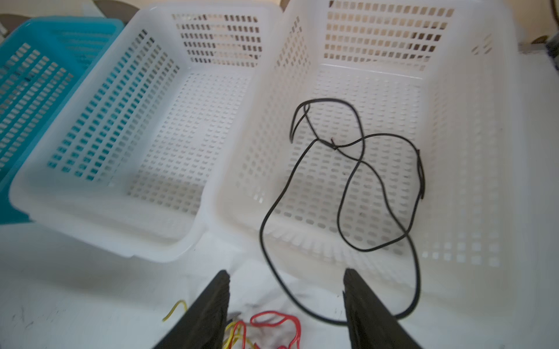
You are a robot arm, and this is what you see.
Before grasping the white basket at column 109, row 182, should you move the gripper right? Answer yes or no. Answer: no
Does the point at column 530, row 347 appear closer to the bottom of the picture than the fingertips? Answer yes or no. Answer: yes
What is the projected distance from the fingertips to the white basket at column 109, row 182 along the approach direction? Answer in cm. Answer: 20.9
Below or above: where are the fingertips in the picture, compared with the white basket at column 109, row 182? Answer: below
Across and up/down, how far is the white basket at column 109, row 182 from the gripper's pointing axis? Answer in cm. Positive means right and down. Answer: (-27.8, 7.0)
